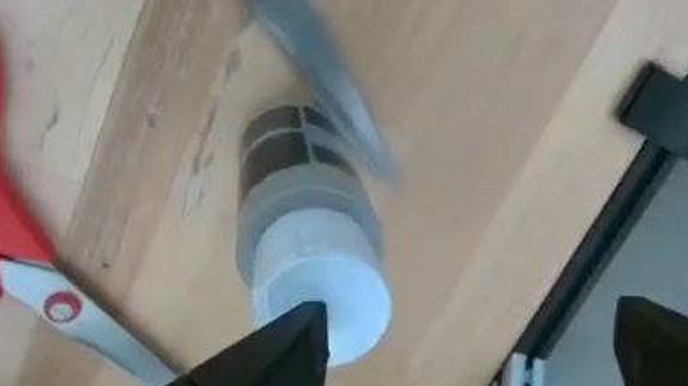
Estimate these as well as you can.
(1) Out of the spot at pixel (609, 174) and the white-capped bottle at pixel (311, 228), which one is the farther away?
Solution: The spot at pixel (609, 174).
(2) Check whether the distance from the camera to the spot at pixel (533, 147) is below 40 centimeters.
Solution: Yes.
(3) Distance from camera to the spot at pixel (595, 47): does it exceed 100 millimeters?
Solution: Yes.
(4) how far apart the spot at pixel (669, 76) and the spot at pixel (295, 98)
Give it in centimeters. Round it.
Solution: 14 centimeters.
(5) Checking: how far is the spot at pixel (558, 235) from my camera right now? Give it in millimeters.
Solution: 233 millimeters.
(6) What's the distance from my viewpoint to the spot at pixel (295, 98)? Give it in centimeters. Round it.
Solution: 19 centimeters.
